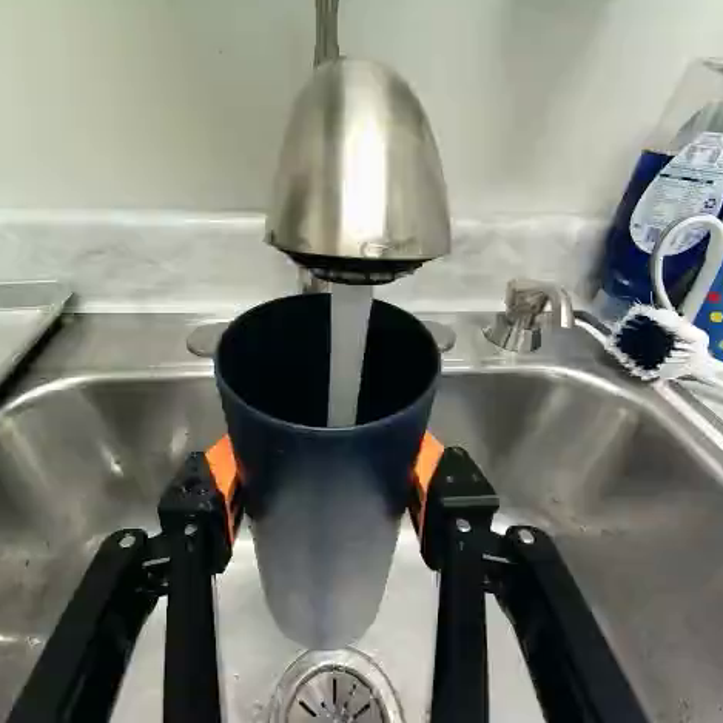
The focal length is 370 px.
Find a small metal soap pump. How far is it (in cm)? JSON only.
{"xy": [517, 319], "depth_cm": 36.3}
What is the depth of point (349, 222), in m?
0.088
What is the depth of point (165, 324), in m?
0.383
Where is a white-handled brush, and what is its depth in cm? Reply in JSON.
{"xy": [660, 341], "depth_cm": 30.8}
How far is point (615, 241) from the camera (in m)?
0.389
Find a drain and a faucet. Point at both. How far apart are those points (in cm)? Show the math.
Drain: pixel (336, 699), depth ≈ 31.2 cm
Faucet: pixel (364, 168), depth ≈ 9.0 cm
Difference in the image plane ≈ 33.3 cm
Depth difference = 31.2 - 9.0 = 22.2 cm
Straight-line distance = sqrt(difference in the image plane^2 + depth difference^2) = sqrt(33.3^2 + 22.2^2) = 40.0 cm
